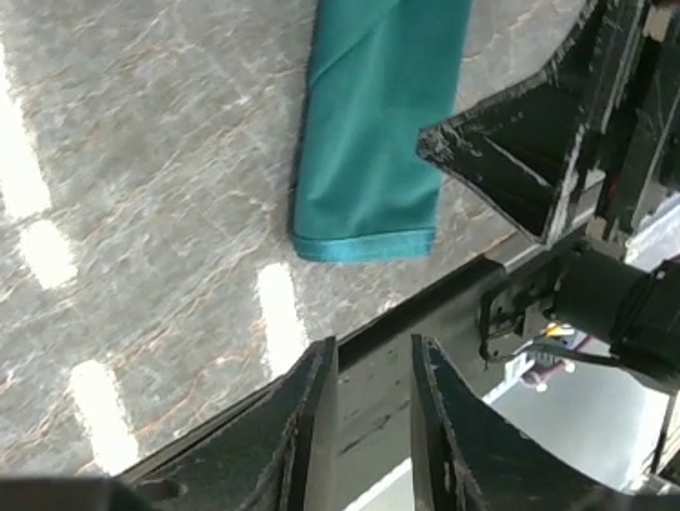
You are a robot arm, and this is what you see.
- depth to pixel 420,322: 18 inches
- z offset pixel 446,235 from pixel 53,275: 7 inches
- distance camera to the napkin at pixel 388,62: 13 inches
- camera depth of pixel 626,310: 20 inches
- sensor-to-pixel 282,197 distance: 13 inches
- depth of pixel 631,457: 37 inches
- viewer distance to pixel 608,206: 10 inches
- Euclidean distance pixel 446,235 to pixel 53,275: 10 inches
